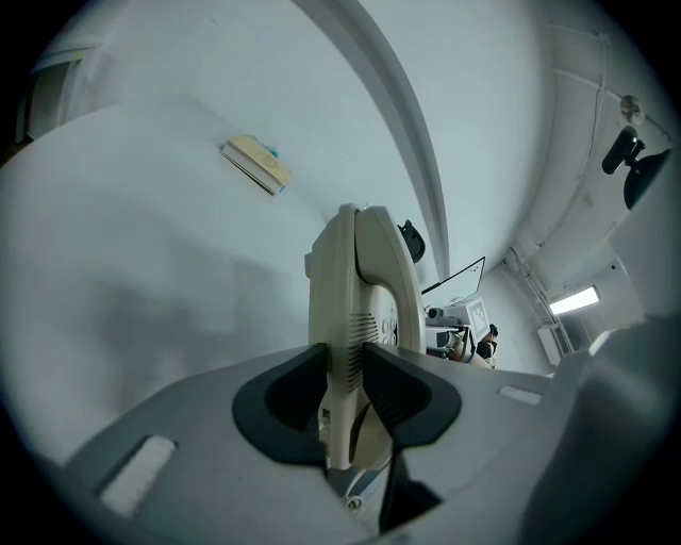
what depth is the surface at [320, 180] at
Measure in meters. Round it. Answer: 0.74 meters from the camera.
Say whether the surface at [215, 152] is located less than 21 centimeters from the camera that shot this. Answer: no
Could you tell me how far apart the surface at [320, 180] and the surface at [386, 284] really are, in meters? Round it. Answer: My estimate is 0.80 meters.
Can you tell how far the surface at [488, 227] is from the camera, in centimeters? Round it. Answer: 132 centimeters, roughly.
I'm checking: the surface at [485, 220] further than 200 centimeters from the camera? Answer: no
